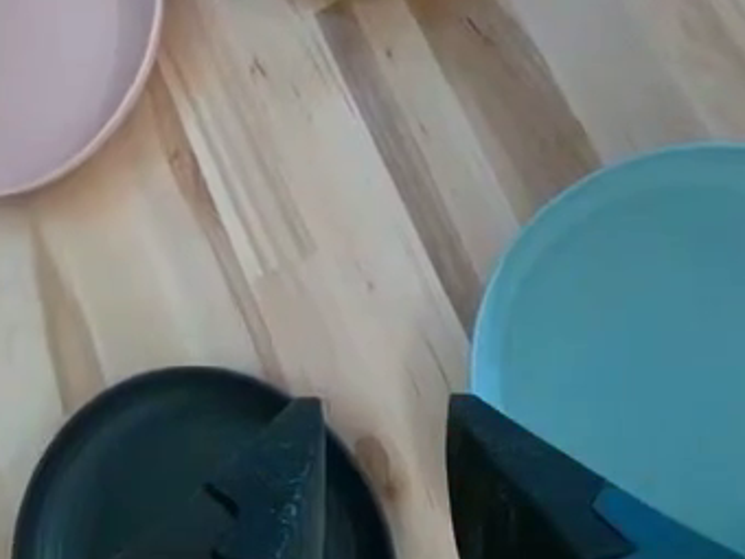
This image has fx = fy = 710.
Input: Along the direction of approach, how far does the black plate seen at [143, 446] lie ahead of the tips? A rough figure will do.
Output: ~0.21 m
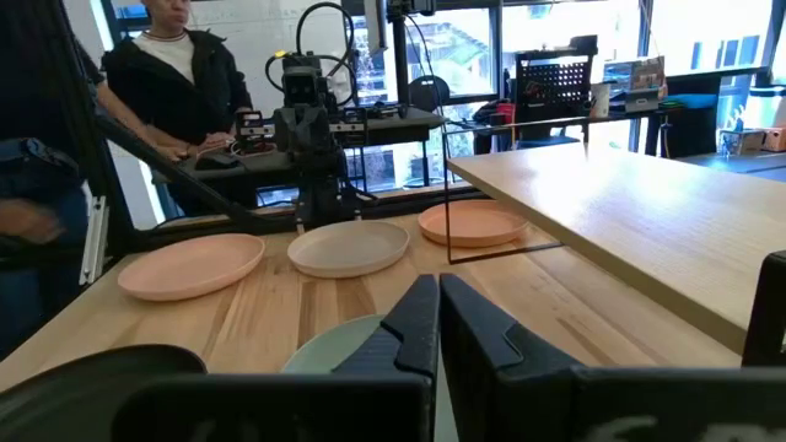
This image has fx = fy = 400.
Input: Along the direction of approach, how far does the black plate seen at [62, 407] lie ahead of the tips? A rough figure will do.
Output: ~0.17 m
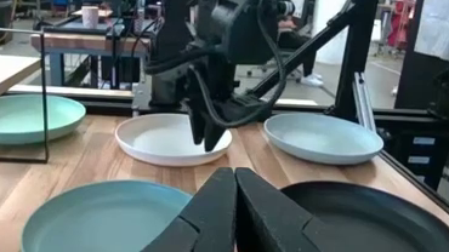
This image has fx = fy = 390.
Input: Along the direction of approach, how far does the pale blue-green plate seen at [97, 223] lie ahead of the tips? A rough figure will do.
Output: ~0.26 m
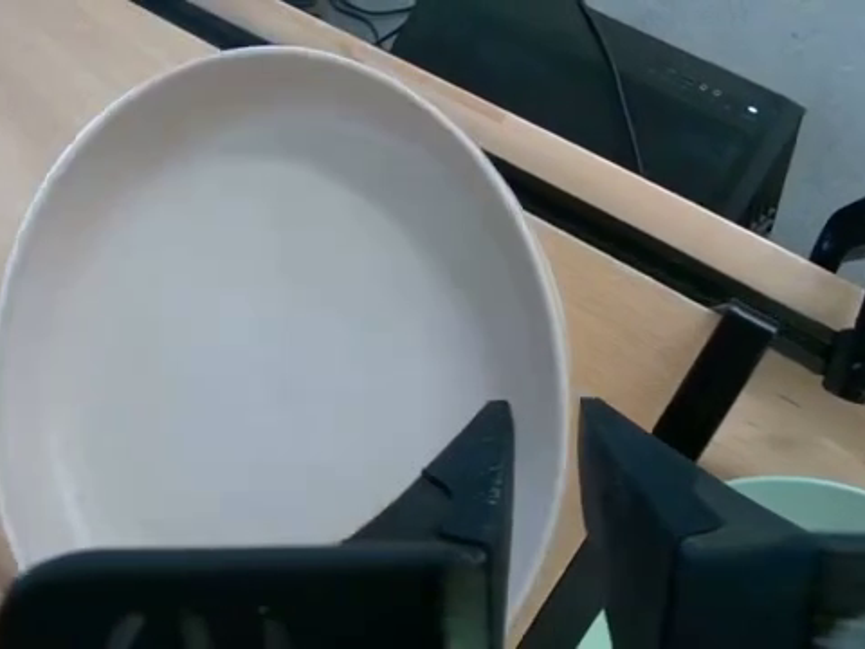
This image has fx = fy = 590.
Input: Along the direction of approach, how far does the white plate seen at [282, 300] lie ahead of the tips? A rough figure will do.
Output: ~0.07 m
